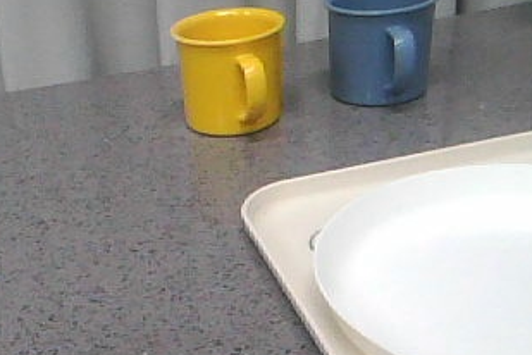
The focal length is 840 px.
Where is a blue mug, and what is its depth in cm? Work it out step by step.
Pixel: (381, 19)
Edges: (329, 43), (429, 43)
Apparent span = 429 - 329 = 100 px
Physical span ≈ 6.6 cm
Distance = focal length × physical span / apparent span = 840 × 6.6 / 100 = 55.4 cm
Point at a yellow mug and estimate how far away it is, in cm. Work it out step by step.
Pixel: (229, 45)
Edges: (183, 77), (281, 65)
Apparent span = √((281 - 183)² + (77 - 65)²) = 99 px
Physical span ≈ 6.6 cm
Distance = focal length × physical span / apparent span = 840 × 6.6 / 99 = 56.0 cm
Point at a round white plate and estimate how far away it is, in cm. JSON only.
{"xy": [515, 290], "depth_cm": 38.1}
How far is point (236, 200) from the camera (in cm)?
49.7
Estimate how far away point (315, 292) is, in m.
0.401
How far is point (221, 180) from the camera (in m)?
0.525
